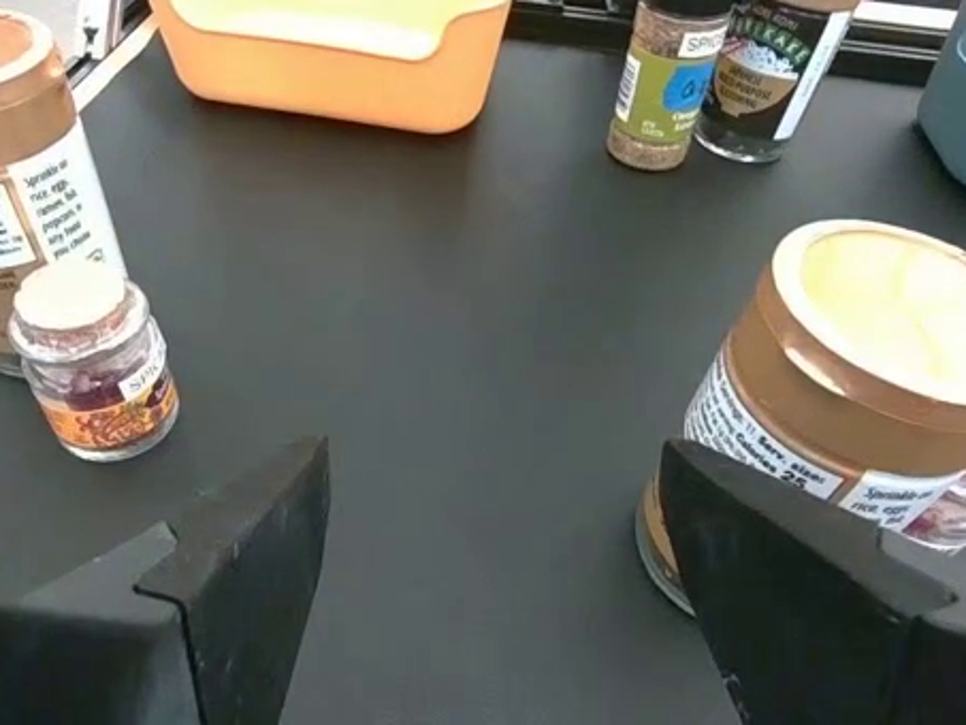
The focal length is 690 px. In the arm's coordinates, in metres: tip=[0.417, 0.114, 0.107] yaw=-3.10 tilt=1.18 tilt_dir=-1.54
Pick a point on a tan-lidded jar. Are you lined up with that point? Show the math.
Tan-lidded jar: pixel (858, 416)
Where the gripper would land, going straight down: (460, 712)
Offset right in the image ≈ 0.074 m
Offset up in the image ≈ 0.022 m
Image right, in the arm's axes = (cos(yaw), sin(yaw)) = (cos(-3.10), sin(-3.10)) = (-0.999, -0.042)
Image up, in the arm's axes = (-sin(yaw), cos(yaw)) = (0.042, -0.999)
Move = offset right × image right + offset up × image up = 0.074 × (-0.999, -0.042) + 0.022 × (0.042, -0.999) = (-0.073, -0.025) m
New position = tip + move = (0.417, 0.114) + (-0.073, -0.025) = (0.344, 0.089) m
Distance to move = √((-0.073)² + (-0.025)²) = 0.077 m
Lined up (within 0.02 m)? 0.077 ≥ 0.02, so no
